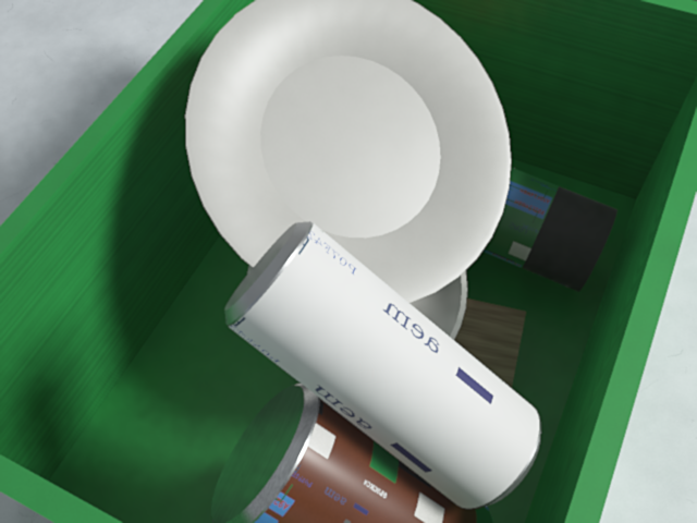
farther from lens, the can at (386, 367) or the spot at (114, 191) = the spot at (114, 191)
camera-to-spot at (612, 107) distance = 19in
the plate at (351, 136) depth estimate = 16in
